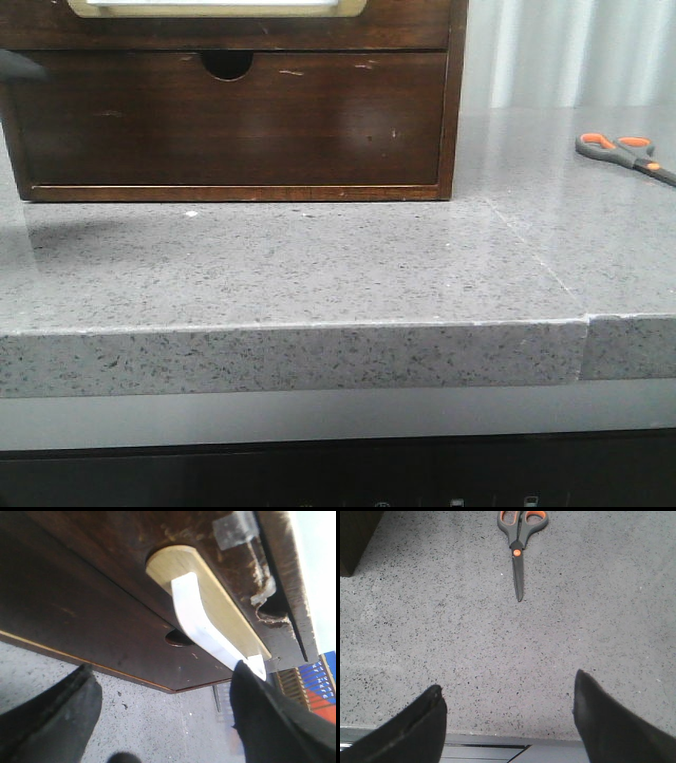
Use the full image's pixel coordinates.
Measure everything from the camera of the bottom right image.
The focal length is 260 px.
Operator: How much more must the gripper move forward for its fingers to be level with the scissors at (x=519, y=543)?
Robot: approx. 297 millimetres
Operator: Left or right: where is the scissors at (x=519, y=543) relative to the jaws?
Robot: right
